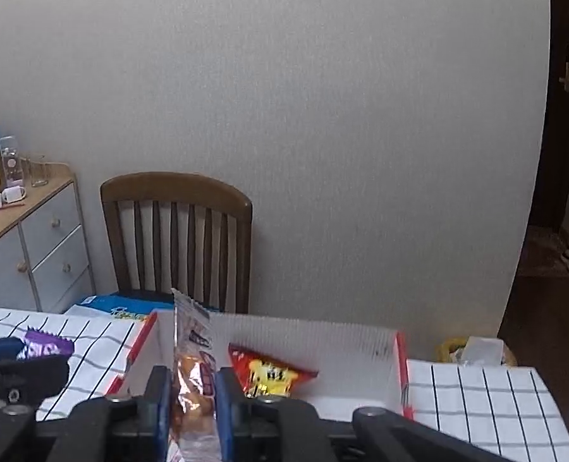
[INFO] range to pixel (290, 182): 1207 mm.
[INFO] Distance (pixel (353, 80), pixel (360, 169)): 223 mm.
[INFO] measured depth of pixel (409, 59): 1055 mm.
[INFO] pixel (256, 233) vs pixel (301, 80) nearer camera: Pixel (301, 80).
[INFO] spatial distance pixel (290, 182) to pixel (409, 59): 439 mm.
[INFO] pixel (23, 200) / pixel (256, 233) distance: 618 mm.
